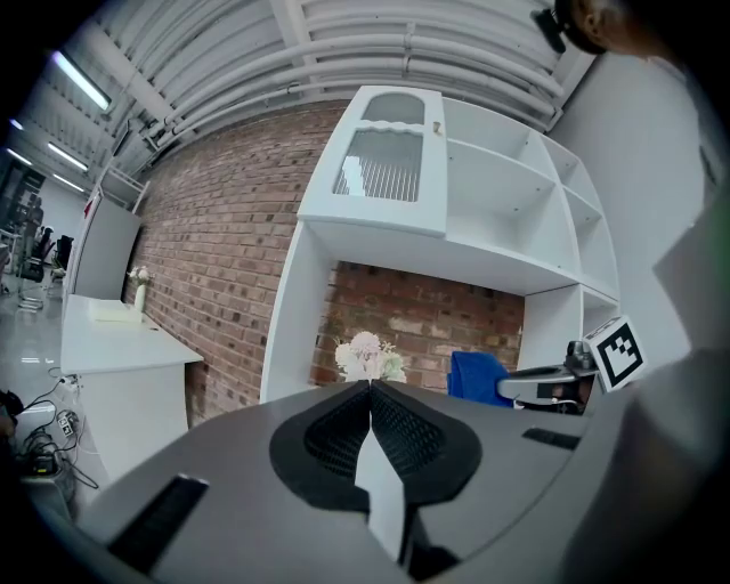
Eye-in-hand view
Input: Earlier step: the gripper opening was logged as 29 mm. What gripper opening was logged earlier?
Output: 29 mm
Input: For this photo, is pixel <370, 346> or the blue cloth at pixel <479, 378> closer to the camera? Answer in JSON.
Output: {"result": "blue cloth at pixel <479, 378>"}
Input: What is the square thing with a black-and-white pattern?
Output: It is a printed fiducial marker.
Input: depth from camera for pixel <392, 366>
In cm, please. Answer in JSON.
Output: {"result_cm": 33.5}
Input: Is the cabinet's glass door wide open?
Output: No, the glass door is closed.
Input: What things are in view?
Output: White cabinet, brick wall, flowers, blue cloth, gripper, white table, ceiling pipes, lights, cables
